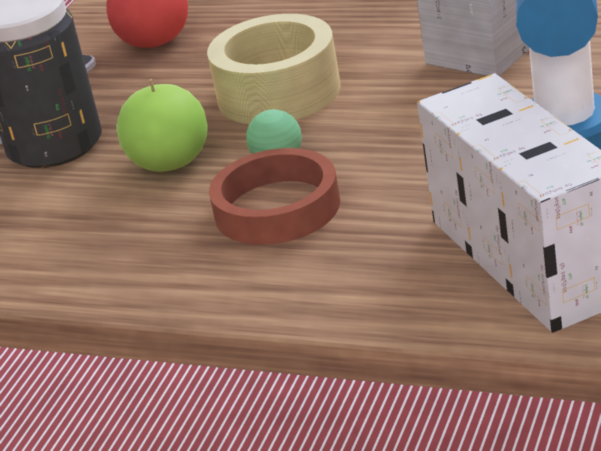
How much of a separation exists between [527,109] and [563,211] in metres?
0.108

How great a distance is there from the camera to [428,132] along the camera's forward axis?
108.1cm

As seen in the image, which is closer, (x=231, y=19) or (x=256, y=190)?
(x=256, y=190)

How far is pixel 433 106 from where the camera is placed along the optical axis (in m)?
1.071

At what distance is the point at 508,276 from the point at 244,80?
1.089 feet

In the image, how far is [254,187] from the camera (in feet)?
3.976

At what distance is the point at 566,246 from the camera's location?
976 millimetres

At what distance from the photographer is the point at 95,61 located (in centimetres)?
144.5

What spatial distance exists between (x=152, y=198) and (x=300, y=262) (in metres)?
0.163

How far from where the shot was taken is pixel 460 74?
131.3cm

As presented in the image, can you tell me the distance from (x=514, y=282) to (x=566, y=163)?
93 mm

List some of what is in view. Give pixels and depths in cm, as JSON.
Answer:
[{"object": "box", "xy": [517, 195], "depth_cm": 98.0}, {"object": "ball", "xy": [273, 131], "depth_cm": 120.9}]

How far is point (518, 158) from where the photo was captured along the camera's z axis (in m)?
0.997

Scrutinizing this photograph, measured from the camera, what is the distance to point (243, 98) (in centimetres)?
128.7

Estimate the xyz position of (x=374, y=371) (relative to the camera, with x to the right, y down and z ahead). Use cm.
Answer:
(4.8, 9.5, 103.3)

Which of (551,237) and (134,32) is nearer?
(551,237)

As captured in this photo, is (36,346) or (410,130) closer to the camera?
(36,346)

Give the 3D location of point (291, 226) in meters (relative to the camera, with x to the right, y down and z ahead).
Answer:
(-0.006, 0.001, 1.137)
